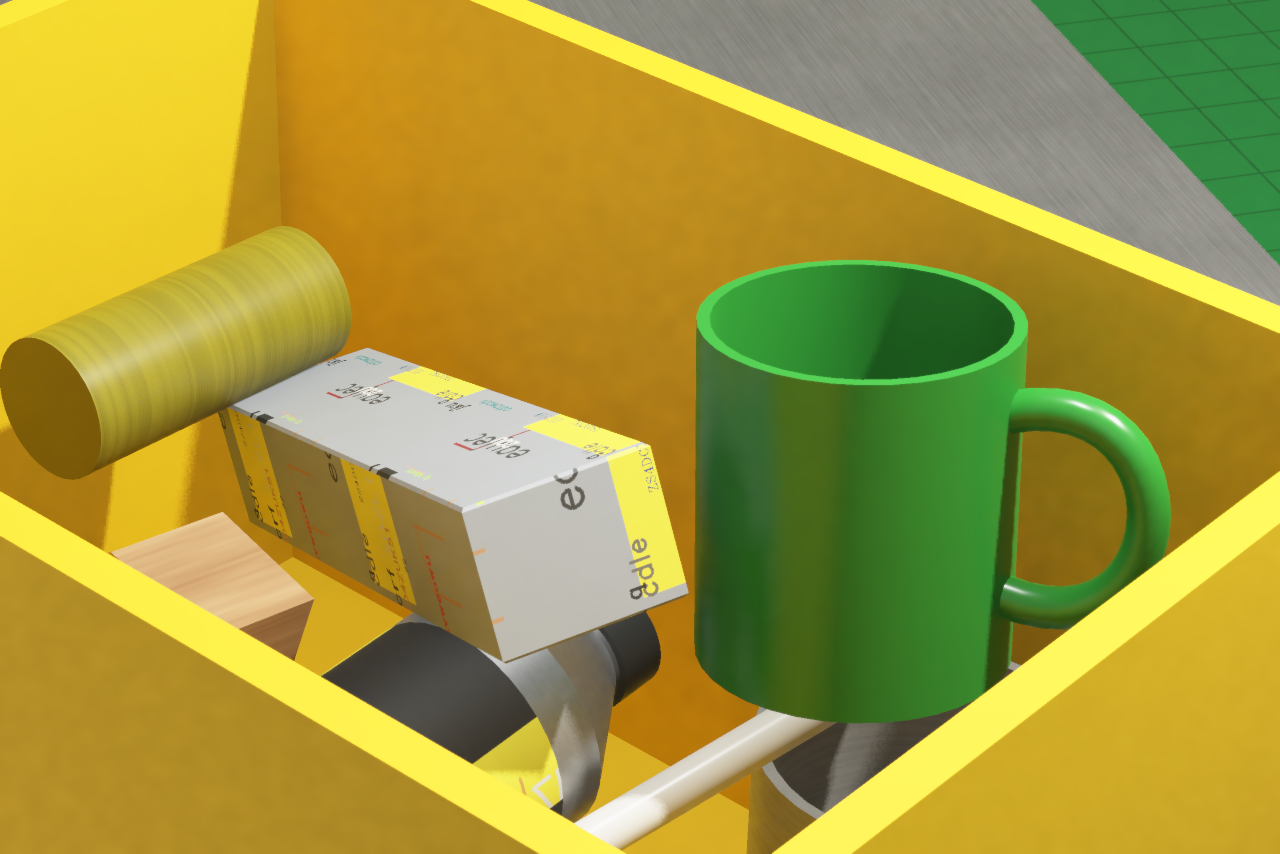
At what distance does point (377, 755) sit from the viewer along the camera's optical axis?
24.73 inches

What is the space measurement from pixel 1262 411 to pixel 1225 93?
6.696 ft

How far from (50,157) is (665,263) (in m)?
0.170

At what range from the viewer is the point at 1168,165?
4.282 ft

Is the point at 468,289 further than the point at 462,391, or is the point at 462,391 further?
the point at 468,289

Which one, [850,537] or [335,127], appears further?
[335,127]

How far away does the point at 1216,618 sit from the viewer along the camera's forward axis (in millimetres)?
695

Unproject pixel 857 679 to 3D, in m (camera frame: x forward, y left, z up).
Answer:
(0.763, -0.049, -0.057)

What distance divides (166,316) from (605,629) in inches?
5.83

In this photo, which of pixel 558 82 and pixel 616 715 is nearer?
pixel 558 82

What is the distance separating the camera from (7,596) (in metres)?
0.693

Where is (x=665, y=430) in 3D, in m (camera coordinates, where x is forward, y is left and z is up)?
(0.920, -0.007, -0.001)

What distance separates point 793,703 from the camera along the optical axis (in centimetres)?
76.9

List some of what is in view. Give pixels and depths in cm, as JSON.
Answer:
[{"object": "box", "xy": [457, 501], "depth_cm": 73.3}]

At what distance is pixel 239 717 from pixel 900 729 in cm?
25.1

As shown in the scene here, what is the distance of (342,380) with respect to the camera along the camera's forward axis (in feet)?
2.913

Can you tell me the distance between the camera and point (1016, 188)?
1286 millimetres

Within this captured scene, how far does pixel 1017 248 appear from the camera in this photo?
80.9 cm
